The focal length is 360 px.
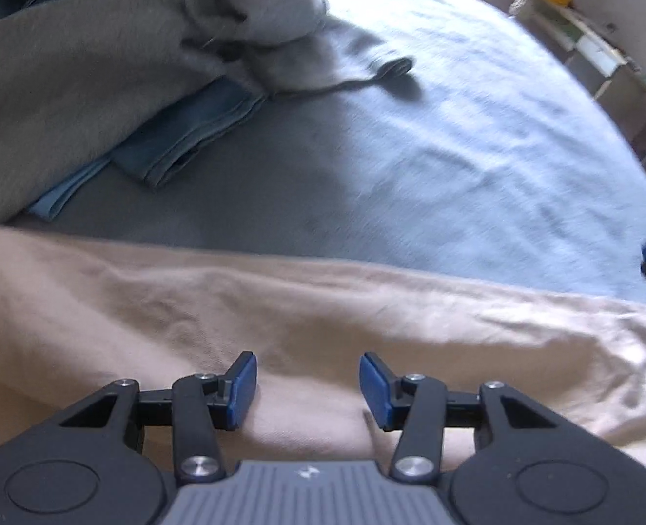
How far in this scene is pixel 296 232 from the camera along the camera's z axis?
0.243 metres

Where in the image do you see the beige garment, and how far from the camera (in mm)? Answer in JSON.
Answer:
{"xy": [159, 312], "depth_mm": 176}

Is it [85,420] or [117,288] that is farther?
[117,288]

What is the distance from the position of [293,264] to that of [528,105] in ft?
1.733

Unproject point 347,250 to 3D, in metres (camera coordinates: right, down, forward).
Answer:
(0.017, -0.008, 0.246)

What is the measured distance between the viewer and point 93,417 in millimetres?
74

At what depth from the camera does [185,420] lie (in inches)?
2.95

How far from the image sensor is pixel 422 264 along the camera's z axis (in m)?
0.257

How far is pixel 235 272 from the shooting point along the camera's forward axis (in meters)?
0.204

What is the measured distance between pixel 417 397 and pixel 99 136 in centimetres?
27.5

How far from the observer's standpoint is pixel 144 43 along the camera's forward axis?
22.3cm

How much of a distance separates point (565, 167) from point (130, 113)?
0.530 meters

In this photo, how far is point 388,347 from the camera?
194mm

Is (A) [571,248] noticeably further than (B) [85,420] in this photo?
Yes

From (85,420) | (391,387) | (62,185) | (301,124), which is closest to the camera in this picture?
(85,420)

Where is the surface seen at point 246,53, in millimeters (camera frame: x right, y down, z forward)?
(-74, -210, 317)

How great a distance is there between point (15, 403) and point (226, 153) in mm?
224

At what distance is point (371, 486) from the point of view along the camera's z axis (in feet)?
0.181
